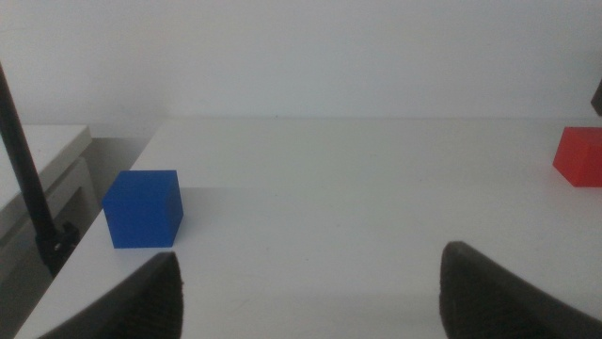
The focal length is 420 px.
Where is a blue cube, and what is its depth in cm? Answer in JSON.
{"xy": [141, 201], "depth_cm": 36.0}
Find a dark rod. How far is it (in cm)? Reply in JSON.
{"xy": [13, 137], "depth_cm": 41.9}
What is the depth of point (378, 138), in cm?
58.5
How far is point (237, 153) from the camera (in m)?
0.55
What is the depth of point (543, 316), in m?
0.08
